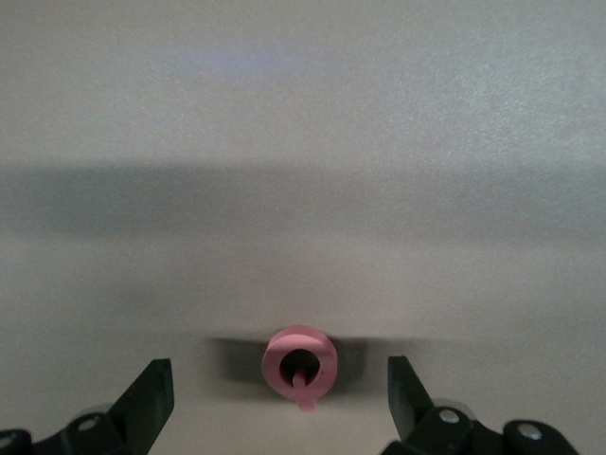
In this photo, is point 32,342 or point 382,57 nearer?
point 382,57

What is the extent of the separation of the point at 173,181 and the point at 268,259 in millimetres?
51

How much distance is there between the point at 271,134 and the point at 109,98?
68 mm

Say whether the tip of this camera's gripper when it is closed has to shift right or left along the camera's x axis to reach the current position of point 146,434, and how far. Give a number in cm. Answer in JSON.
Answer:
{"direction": "left", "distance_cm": 4.3}

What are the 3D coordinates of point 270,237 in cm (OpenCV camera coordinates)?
(-1.5, 0.4, 15.4)

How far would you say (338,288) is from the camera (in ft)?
0.514

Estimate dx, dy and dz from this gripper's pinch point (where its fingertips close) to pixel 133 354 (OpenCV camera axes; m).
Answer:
(-0.069, -0.002, 0.005)

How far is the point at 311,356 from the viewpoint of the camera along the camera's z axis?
16.2 centimetres

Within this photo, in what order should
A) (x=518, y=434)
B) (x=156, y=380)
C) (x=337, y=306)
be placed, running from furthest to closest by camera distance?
(x=337, y=306) > (x=156, y=380) > (x=518, y=434)

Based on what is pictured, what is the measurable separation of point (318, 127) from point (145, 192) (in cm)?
7.7

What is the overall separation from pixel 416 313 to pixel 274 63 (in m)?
0.117

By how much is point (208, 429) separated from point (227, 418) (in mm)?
12

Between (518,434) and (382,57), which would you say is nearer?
(518,434)

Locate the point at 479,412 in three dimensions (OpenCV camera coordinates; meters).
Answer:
(0.079, 0.083, 0.164)

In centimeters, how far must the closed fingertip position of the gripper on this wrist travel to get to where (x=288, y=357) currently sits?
0.5

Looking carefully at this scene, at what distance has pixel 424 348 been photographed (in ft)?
0.522

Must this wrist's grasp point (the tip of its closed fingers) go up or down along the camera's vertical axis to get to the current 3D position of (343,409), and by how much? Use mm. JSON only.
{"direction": "down", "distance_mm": 24}

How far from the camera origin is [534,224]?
146mm

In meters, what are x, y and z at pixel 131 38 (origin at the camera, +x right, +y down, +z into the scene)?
(-0.068, -0.075, 0.142)

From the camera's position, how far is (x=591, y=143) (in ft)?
0.454

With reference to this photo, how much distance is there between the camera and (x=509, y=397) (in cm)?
16.1

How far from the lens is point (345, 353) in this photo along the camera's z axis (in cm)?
16.2

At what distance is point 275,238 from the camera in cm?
15.4

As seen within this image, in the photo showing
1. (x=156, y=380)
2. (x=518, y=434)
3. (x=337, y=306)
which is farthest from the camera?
(x=337, y=306)

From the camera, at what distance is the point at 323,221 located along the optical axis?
0.151 metres

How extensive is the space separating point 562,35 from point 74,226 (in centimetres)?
20.8

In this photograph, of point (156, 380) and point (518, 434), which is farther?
point (156, 380)
